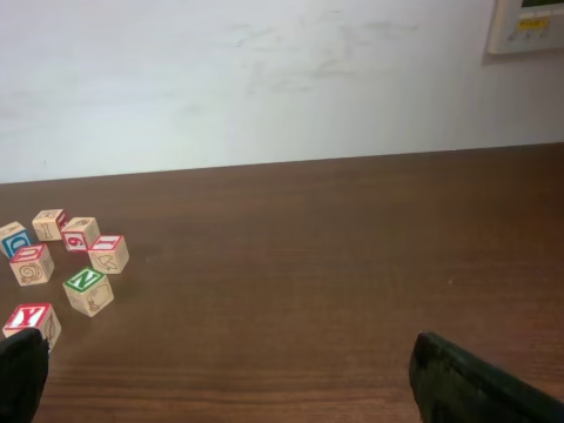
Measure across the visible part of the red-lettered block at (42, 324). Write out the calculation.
True size ≈ 4.2 cm
Edge pixels: (12, 315), (60, 329)
Size in the image = √((60 − 12)² + (329 − 315)²) = 50 px
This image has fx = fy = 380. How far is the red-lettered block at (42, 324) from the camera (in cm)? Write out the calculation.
Distance from the camera = focal length × true size ÷ size in the image = 380 × 4.2 ÷ 50 = 31.9 cm
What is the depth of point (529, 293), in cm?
33.0
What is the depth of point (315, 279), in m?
0.373
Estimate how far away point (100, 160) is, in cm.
64.2
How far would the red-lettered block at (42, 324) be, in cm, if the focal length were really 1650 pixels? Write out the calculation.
Distance from the camera = focal length × true size ÷ size in the image = 1650 × 4.2 ÷ 50 = 138.6 cm
